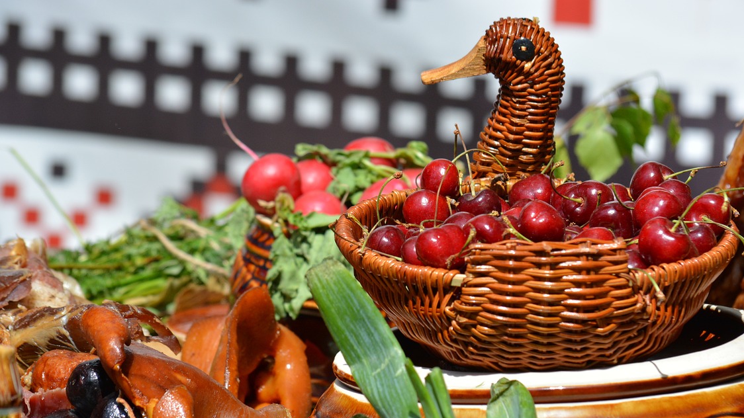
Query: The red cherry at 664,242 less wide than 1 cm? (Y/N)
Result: N.
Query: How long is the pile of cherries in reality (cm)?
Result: 15.6
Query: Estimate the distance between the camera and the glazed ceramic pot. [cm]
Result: 46.3
